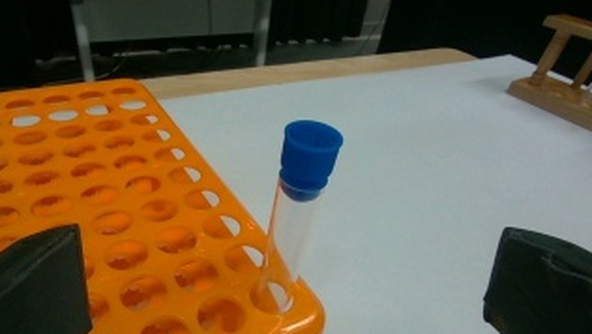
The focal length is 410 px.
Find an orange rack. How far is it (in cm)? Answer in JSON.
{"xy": [72, 154], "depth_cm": 23.5}
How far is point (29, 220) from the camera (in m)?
0.183
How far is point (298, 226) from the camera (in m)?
0.134
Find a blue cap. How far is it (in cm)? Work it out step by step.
Position in the image: (311, 143)
Endpoints: (306, 190), (315, 123)
Span in the image = sqrt((315 - 306)**2 + (190 - 123)**2) = 68 px
Actual span ~ 1.9 cm
Depth = focal length * actual span / span in the image = 410 * 1.9 / 68 = 11.5 cm
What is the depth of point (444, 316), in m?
0.224
